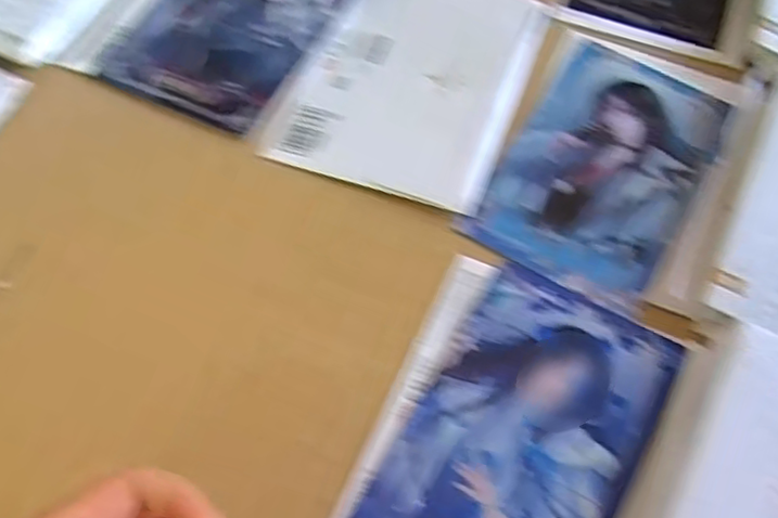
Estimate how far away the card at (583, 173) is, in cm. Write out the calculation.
Endpoints: (672, 64), (551, 279)
Actual size ~ 14.5 cm
Size in pixels = sqrt((672 - 551)**2 + (279 - 64)**2) = 247 px
Focal length ~ 710 px
Distance = focal length * actual size / size in pixels = 710 * 14.5 / 247 = 41.7 cm
